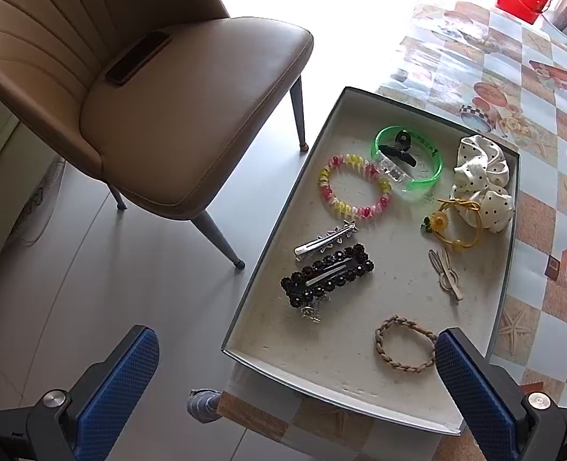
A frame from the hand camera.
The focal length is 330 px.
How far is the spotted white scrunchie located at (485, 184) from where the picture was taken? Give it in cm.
27.0cm

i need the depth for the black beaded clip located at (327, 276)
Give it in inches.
11.0in

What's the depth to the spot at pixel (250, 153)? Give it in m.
1.029m

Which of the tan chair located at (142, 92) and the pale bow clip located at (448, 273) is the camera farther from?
the tan chair

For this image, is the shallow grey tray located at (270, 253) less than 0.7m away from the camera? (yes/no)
yes

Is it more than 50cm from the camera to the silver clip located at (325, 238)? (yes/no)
no

